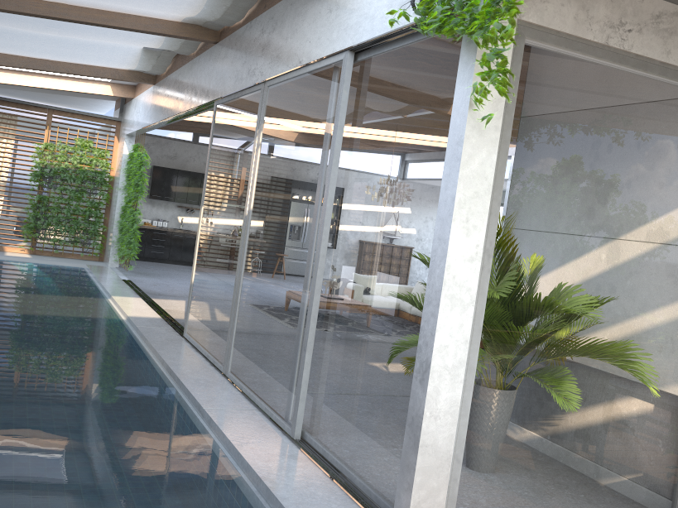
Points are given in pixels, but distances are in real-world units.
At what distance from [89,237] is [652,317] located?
1345cm

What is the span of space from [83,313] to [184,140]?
947 cm

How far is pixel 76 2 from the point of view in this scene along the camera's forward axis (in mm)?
7725

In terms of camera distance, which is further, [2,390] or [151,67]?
[151,67]

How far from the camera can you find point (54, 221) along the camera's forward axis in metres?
15.3

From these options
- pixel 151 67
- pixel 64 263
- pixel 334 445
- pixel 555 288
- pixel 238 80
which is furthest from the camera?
pixel 64 263

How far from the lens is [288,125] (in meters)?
5.99

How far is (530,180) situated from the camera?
385 centimetres

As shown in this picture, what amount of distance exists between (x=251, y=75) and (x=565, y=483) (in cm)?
471

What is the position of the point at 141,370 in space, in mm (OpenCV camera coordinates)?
(-1832, 1082, 6812)

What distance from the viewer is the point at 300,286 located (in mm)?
5346

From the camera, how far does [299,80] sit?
19.3 feet

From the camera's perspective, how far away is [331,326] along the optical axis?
4.99m

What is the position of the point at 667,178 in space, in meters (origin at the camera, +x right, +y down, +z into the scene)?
(1.89, -0.43, 4.23)

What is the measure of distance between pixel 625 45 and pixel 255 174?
3.56 m

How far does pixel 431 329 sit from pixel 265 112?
355cm

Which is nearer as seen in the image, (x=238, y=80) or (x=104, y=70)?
(x=238, y=80)

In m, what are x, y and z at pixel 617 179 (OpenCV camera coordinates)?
(1.54, -0.41, 4.08)

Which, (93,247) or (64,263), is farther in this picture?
(93,247)

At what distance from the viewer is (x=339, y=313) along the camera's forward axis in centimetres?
489

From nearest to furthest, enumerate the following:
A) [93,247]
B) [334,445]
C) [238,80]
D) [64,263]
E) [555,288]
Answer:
[555,288] < [334,445] < [238,80] < [64,263] < [93,247]

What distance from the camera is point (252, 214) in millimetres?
6590

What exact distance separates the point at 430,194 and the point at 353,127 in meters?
1.23
